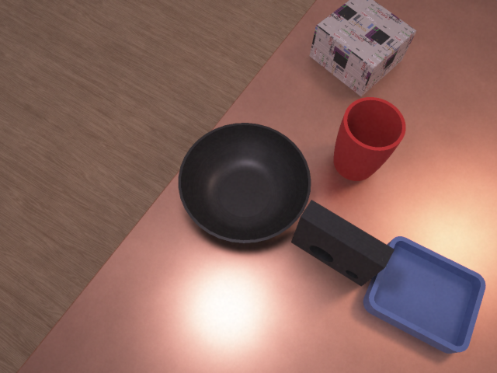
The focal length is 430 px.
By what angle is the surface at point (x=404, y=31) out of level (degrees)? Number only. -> 0
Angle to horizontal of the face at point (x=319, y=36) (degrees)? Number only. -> 90
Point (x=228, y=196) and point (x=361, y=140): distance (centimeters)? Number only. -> 18.2
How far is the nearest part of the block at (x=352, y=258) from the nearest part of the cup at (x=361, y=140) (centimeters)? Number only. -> 8.0
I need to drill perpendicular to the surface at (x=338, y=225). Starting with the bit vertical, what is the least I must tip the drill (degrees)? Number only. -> 0
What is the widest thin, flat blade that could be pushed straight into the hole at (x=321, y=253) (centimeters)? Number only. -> 3.0
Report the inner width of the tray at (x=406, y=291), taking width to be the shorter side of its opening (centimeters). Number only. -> 7.9
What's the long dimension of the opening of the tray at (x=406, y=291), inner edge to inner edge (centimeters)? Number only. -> 9.9
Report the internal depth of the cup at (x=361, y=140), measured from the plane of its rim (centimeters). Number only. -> 8.4
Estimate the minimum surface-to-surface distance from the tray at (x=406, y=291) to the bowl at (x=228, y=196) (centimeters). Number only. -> 10.3
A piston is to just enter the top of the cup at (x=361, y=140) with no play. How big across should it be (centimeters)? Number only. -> 6.0
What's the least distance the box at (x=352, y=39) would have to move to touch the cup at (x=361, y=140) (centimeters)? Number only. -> 6.8
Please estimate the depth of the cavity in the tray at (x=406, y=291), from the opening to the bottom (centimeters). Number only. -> 1.8
